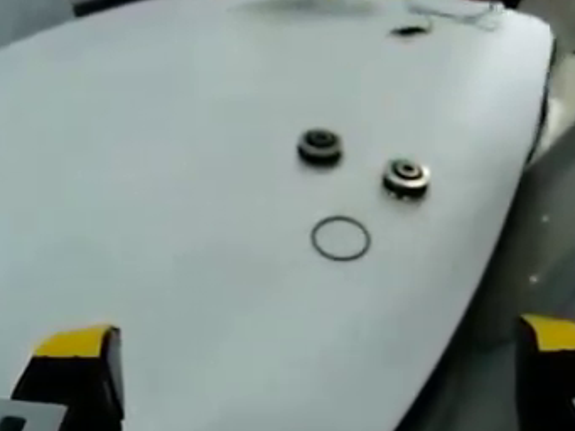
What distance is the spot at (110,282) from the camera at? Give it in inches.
In this image, the depth of the spot at (110,282) is roughly 9.1in.
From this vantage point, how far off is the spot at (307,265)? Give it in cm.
Relative to the camera, the spot at (307,265) sits at a depth of 25.1cm.
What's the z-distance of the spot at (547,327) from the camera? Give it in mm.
The estimated depth of the spot at (547,327) from the camera is 87mm.
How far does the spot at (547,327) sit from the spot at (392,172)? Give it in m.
As the crow flies, the spot at (392,172) to the spot at (547,327) is 0.225m.
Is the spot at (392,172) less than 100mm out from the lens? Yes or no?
No.
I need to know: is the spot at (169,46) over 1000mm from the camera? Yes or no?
No.
